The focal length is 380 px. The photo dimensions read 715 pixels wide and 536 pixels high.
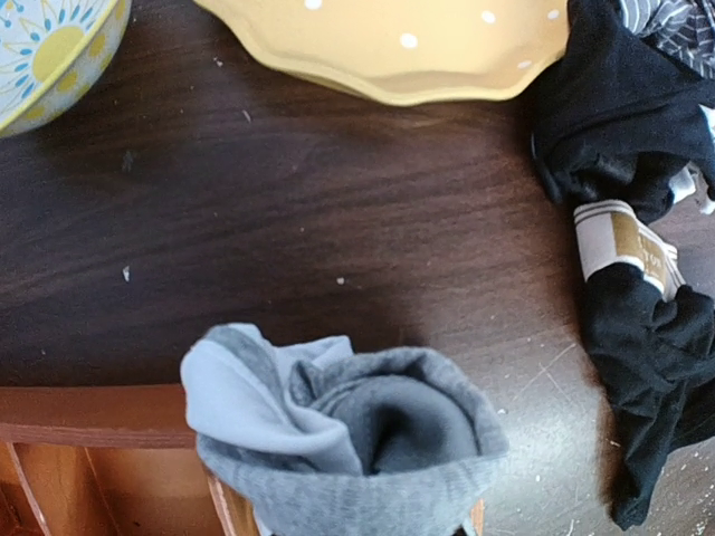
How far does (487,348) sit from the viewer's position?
0.162 m

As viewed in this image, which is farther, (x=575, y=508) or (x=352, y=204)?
(x=575, y=508)

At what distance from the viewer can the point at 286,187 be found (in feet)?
0.475

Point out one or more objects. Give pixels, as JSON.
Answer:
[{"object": "grey underwear", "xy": [346, 447]}]

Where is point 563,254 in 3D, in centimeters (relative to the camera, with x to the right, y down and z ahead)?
(9.6, -1.2, 16.7)

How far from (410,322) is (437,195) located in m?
0.054

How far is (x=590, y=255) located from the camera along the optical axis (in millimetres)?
147

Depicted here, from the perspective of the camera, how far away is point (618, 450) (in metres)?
0.182

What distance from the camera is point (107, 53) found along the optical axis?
102 millimetres

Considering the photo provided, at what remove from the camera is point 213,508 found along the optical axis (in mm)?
141

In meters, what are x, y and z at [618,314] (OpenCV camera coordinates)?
(0.107, 0.015, 0.136)

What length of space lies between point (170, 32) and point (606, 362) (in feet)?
0.865

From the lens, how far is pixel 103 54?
0.323ft

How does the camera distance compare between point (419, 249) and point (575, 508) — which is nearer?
point (419, 249)

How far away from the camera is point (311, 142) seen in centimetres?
14.5

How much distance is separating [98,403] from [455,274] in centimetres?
15.5

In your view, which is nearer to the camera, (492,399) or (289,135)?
(289,135)

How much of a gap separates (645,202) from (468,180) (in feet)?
0.302
